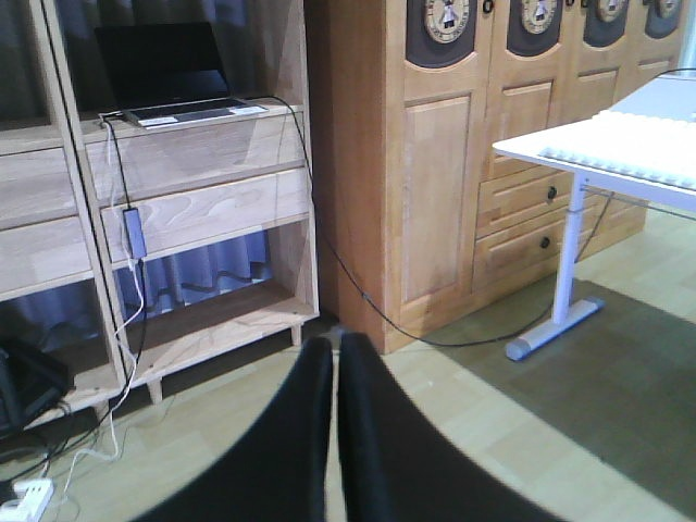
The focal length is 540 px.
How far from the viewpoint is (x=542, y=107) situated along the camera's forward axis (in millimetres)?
1775

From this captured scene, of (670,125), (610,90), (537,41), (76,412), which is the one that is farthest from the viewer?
(610,90)

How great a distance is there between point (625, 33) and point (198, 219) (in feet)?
5.37

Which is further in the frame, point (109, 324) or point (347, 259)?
point (347, 259)

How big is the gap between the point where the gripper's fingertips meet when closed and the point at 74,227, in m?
1.25

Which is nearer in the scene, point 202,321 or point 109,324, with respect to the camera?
point 109,324

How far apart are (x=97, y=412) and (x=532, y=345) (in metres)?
1.26

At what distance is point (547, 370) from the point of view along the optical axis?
63.18 inches

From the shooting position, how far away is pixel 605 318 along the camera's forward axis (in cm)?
184.3

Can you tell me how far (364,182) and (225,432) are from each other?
77.1 cm

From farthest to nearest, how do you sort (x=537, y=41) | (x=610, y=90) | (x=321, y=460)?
(x=610, y=90) > (x=537, y=41) > (x=321, y=460)

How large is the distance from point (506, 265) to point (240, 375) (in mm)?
1000

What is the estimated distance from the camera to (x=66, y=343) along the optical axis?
1.58m

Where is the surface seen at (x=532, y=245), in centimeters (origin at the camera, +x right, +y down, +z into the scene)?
(73.1, 1.9, 200.1)

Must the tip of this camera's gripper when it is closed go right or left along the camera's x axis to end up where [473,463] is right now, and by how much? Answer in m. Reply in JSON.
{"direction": "right", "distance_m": 0.018}

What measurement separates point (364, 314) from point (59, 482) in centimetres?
92.9

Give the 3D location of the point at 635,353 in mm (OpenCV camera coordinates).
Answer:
(919, 347, 1662)

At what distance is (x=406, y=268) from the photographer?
1.62 metres

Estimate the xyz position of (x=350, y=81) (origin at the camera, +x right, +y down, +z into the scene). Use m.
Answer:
(0.044, -0.429, 1.455)

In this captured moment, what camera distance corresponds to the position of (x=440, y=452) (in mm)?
74

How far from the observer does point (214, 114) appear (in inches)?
50.99

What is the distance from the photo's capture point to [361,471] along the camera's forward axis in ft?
0.24

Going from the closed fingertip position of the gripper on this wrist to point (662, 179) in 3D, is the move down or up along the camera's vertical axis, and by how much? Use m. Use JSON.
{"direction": "up", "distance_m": 0.153}

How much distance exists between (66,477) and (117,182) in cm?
71.5

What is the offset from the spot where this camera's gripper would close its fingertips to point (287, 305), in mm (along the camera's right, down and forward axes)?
(-153, 183, 1646)

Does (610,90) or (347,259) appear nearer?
(347,259)

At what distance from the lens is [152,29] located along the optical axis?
4.612ft
